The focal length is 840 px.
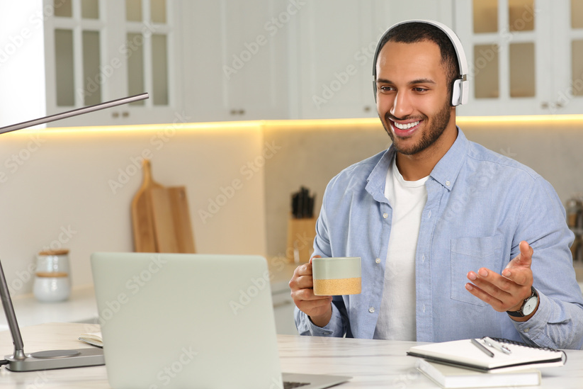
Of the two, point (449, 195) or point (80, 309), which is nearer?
point (449, 195)

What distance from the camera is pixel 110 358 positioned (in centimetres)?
134

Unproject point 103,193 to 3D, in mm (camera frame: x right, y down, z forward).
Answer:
(-813, -3, 3656)

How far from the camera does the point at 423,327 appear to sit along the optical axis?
1.89 m

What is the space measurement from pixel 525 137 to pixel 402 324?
2.31m

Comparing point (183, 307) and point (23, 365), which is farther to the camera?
point (23, 365)

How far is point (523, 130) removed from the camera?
13.1 ft

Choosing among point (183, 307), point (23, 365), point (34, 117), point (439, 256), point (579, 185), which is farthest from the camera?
point (579, 185)

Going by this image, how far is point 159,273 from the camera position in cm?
128

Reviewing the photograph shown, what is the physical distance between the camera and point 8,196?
3237 millimetres

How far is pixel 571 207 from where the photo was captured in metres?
3.90

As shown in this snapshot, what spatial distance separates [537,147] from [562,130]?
0.45 feet

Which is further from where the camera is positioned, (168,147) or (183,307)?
(168,147)

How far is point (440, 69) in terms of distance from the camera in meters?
1.98

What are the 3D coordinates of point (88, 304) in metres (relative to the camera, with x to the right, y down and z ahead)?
(-0.76, 0.41, 3.16)

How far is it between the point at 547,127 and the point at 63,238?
225 cm

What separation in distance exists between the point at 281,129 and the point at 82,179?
1.32 metres

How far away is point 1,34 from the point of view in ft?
10.0

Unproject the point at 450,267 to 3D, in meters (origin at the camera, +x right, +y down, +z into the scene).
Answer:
(0.36, 0.17, 1.91)

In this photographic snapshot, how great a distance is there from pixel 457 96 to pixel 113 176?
2079 millimetres

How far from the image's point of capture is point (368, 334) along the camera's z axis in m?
1.94

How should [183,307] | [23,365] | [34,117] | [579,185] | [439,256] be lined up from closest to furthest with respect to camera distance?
[183,307]
[23,365]
[439,256]
[34,117]
[579,185]

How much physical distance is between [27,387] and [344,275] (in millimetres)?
581
